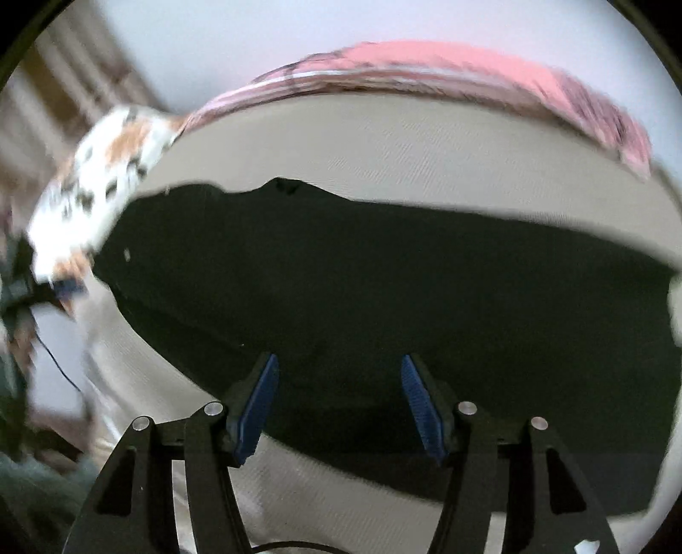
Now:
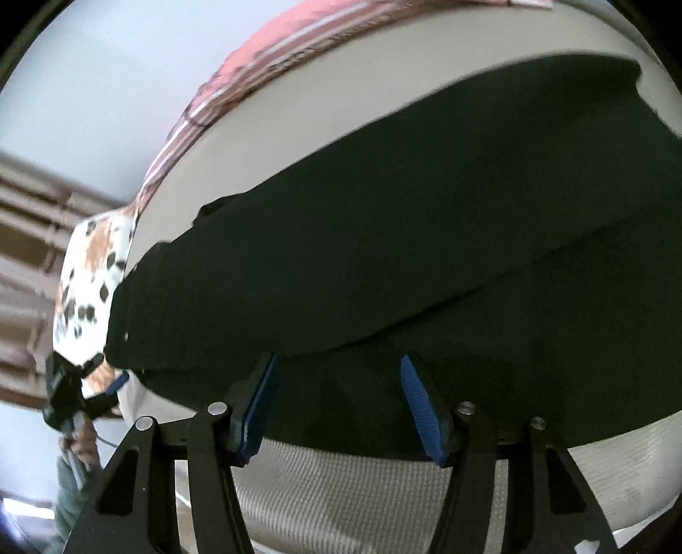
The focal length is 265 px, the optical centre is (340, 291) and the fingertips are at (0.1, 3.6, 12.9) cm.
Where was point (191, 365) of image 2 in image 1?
[191, 322]
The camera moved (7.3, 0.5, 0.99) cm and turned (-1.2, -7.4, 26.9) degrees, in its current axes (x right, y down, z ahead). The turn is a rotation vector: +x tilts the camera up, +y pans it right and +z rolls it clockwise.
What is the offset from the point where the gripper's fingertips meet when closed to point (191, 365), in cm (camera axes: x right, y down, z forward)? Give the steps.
Same point in image 1: (191, 322)
Lens distortion: too large to triangulate
Estimated depth ≈ 21.2 cm
Right of the camera ≈ -13.9 cm
Down from the camera ≈ 6.8 cm
From the fingertips = (right, down, depth) - fingertips = (-13.9, 6.8, 21.2) - (0.1, 3.6, 12.9) = (-14.0, 3.2, 8.3) cm
Would closing now pinch that exact spot? no
